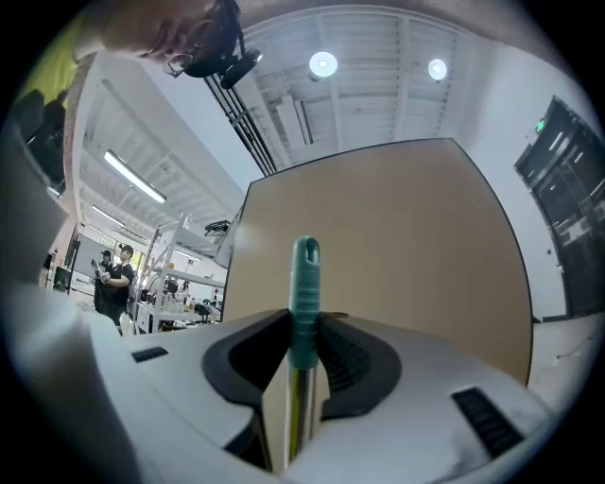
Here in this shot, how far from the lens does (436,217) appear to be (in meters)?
0.262

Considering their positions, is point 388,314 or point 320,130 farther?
point 320,130

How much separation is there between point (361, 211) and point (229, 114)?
2420 mm

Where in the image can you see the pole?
(299, 416)

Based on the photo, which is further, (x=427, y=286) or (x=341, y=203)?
(x=341, y=203)

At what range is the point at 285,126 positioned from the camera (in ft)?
10.702

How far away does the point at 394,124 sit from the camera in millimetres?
2898

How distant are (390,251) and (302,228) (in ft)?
0.768

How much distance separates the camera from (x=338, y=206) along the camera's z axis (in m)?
0.383

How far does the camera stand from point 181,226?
133.8 cm

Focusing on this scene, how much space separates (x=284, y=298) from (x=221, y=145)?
1804 millimetres

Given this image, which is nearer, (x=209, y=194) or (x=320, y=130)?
(x=209, y=194)

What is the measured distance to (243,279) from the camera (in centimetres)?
42.2

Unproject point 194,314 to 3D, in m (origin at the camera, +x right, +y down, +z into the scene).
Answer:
(-1.231, 0.837, 1.277)

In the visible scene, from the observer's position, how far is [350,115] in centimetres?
294.5

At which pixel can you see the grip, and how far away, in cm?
(305, 293), 9.8 cm

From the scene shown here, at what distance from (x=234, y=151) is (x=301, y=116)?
2.721m

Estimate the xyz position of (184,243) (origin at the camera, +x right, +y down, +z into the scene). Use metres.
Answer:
(-1.679, 0.044, 1.687)

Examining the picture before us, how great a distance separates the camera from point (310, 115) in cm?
305.9
